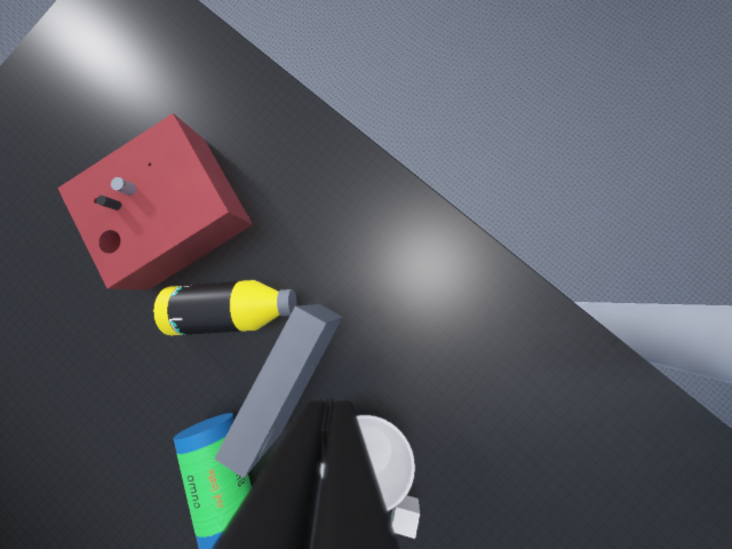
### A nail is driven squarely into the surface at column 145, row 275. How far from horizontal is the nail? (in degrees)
0 degrees

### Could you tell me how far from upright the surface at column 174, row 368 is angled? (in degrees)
90 degrees

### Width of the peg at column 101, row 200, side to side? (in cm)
1 centimetre

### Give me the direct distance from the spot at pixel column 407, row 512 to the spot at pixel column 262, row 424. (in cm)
19 centimetres

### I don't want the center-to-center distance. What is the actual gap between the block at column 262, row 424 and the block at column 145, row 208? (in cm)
13 centimetres

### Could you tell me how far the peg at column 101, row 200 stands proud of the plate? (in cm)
2 centimetres

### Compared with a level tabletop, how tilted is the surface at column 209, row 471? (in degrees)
26 degrees

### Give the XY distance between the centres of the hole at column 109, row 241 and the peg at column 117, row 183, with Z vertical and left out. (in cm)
6 centimetres

